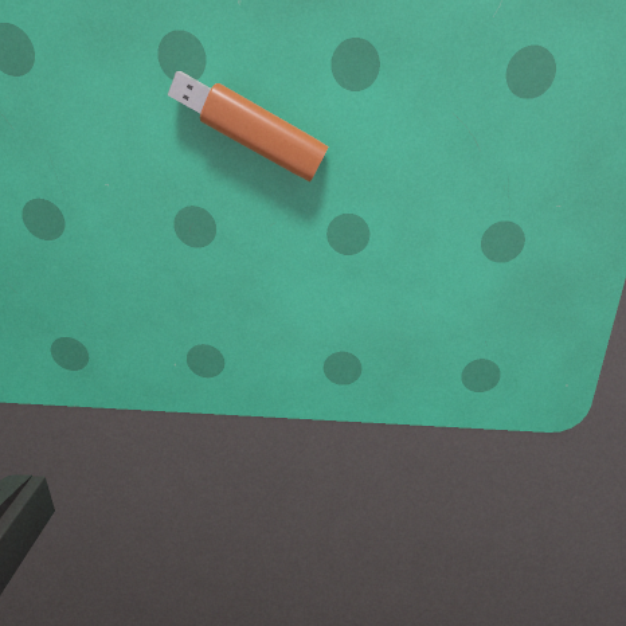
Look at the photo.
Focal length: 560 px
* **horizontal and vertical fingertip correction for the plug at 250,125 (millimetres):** 30 to the left and 50 up
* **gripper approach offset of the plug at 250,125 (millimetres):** 115
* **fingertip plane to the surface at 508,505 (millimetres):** 123
